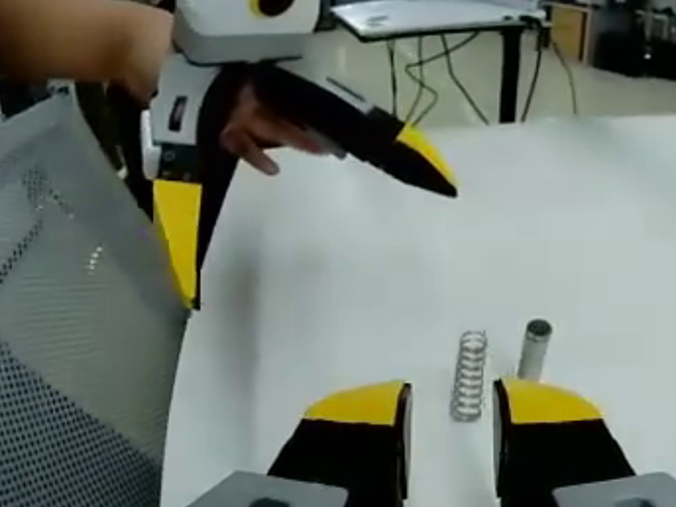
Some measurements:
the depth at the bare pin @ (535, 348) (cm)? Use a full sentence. The range from the camera to the bare pin @ (535, 348) is 15.9 cm.
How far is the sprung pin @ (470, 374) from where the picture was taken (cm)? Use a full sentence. The sprung pin @ (470, 374) appears at a camera distance of 21.0 cm.
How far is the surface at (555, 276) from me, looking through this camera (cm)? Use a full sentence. Along the camera's viewing axis, the surface at (555, 276) is 26.4 cm out.
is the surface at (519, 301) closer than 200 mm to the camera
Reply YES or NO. NO
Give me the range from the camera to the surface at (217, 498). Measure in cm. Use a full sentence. Along the camera's viewing axis, the surface at (217, 498) is 6.2 cm out.
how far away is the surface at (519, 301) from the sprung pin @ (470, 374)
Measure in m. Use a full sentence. From the sprung pin @ (470, 374) to the surface at (519, 301) it is 0.072 m.
